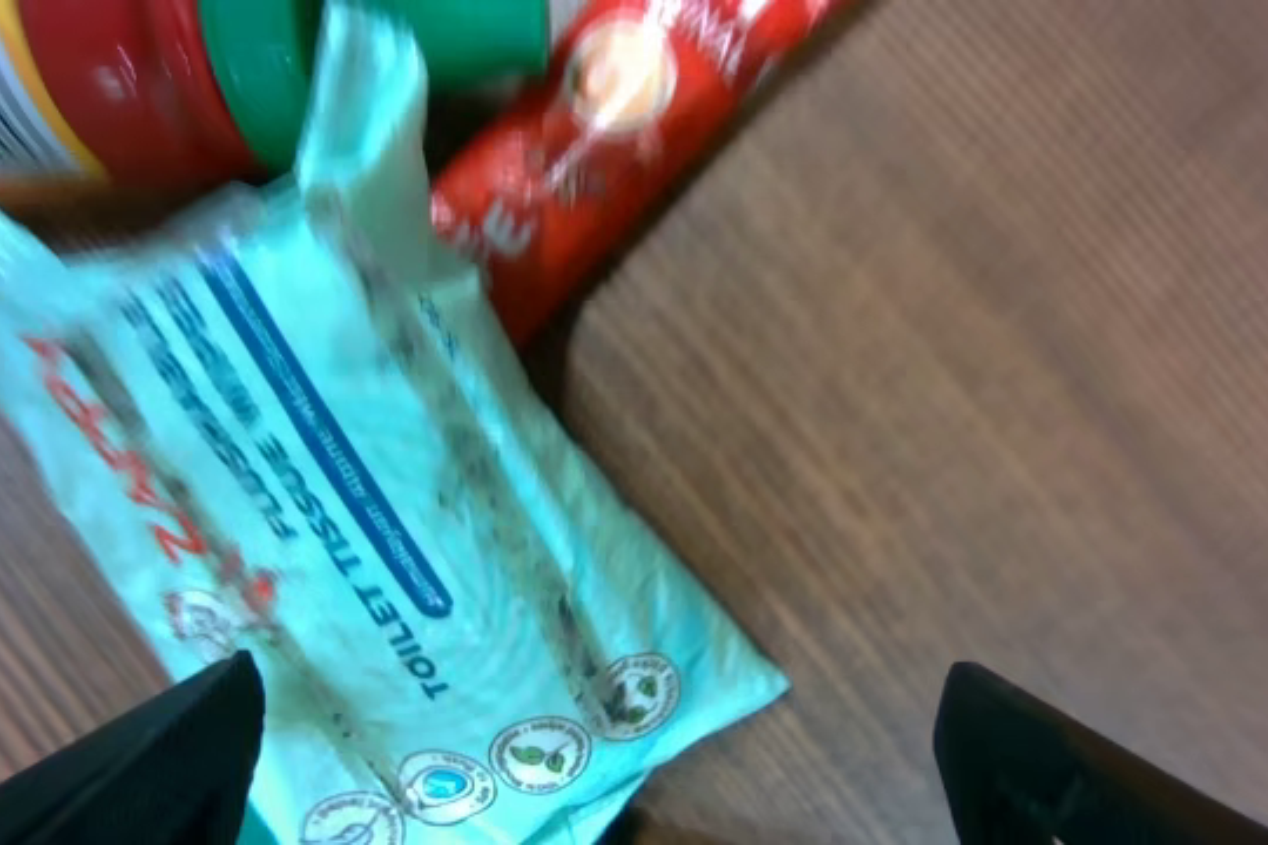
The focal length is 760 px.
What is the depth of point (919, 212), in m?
0.12
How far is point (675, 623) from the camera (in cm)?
11.0
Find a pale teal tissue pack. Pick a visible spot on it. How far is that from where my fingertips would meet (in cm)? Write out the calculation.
Where the fingertips would meet: pixel (596, 701), depth ≈ 9.5 cm
Pale teal tissue pack: pixel (351, 541), depth ≈ 9.2 cm
Ahead = object depth − fingertip depth = 9.2 − 9.5 = -0.3 cm
Right of the fingertips ≈ -3.0 cm
Down from the fingertips ≈ -2.0 cm
Straight-line distance = √(ahead² + right² + down²) = √((-0.3)² + (-3.0)² + (-2.0)²) = 3.6 cm
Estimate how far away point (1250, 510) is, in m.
0.12
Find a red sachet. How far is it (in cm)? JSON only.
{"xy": [606, 118], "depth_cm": 11.6}
